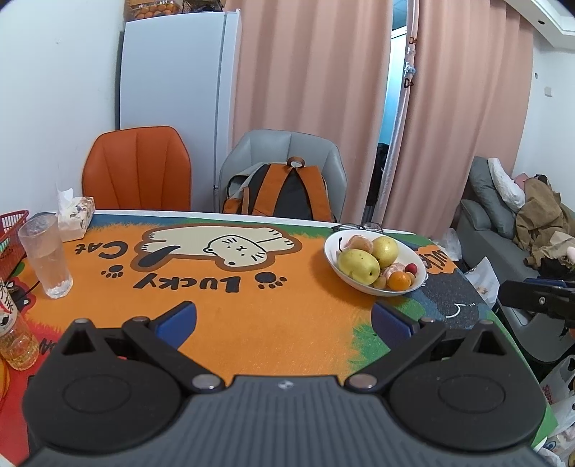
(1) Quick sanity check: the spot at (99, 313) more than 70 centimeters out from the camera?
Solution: No.
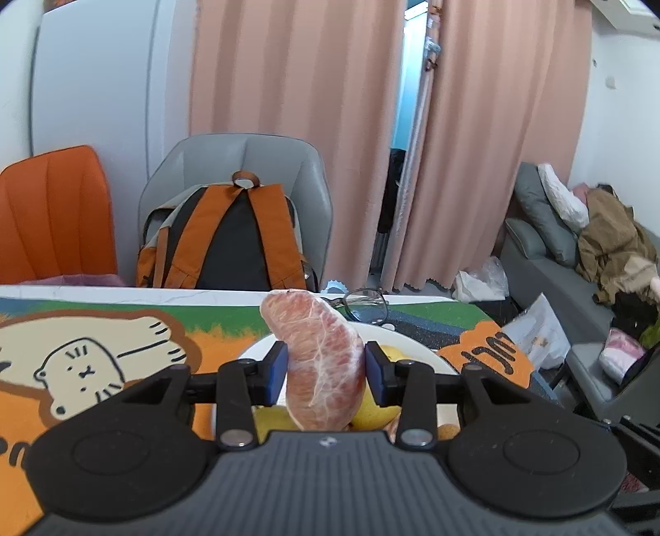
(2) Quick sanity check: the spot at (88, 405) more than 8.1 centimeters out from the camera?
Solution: Yes.
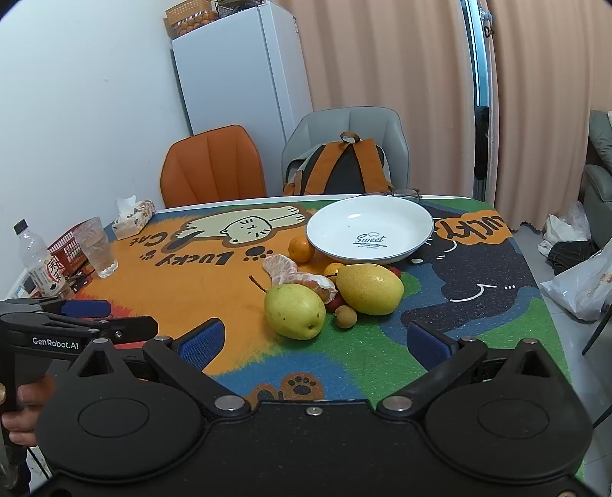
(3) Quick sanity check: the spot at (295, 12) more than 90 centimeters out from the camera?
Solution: Yes.
